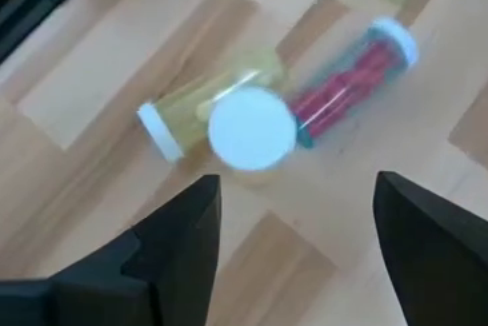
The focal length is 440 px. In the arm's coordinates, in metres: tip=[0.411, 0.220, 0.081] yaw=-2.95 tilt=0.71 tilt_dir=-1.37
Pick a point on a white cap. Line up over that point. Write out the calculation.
White cap: pixel (251, 120)
Going straight down, the gripper lands at: (285, 228)
Error right in the picture ≈ -0.012 m
Error up in the picture ≈ 0.026 m
Picture right, in the arm's axes = (cos(yaw), sin(yaw)) = (cos(-2.95), sin(-2.95)) = (-0.982, -0.190)
Picture up, in the arm's axes = (-sin(yaw), cos(yaw)) = (0.190, -0.982)
Move = error right * picture right + error up * picture up = -0.012 * (-0.982, -0.190) + 0.026 * (0.190, -0.982) = (0.017, -0.023) m
Target = tip + move = (0.411, 0.220) + (0.017, -0.023) = (0.428, 0.197) m
Length of the move = sqrt(0.017^2 + (-0.023)^2) = 0.029 m
Lined up already (within 0.02 m)? 0.029 >= 0.02, so no
